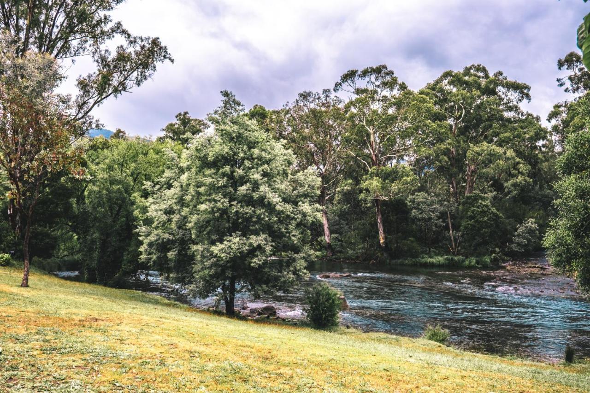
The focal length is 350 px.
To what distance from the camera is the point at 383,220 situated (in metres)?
59.4

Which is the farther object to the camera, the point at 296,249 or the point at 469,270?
the point at 469,270

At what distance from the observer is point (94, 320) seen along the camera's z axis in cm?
1294

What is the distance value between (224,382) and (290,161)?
18.3 meters

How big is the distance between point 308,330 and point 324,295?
283 cm

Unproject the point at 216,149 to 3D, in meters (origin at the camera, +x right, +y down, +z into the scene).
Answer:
(-4.83, -2.86, 21.67)

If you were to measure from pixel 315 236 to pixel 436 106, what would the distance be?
33127 mm

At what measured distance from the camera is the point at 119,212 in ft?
107

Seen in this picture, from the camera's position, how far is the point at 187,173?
2345 cm

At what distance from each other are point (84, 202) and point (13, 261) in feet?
26.7

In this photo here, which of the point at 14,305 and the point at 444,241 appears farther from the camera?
the point at 444,241

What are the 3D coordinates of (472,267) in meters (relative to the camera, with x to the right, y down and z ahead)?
(24.09, 9.62, 47.81)

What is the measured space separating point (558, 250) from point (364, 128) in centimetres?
4268

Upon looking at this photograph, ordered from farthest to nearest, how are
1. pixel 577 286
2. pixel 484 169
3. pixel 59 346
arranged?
pixel 484 169 > pixel 577 286 > pixel 59 346

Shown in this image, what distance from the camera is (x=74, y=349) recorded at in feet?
30.1

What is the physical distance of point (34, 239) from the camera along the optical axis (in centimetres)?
3186

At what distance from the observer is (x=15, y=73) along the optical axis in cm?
2455

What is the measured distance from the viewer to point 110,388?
741 cm

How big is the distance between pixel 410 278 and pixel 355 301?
42.7ft

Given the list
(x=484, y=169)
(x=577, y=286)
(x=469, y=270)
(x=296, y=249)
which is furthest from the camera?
(x=484, y=169)

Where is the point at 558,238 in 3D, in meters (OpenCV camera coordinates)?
(12.23, 1.97, 16.34)

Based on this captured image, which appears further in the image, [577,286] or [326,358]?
[577,286]

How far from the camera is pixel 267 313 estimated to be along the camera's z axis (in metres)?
25.5
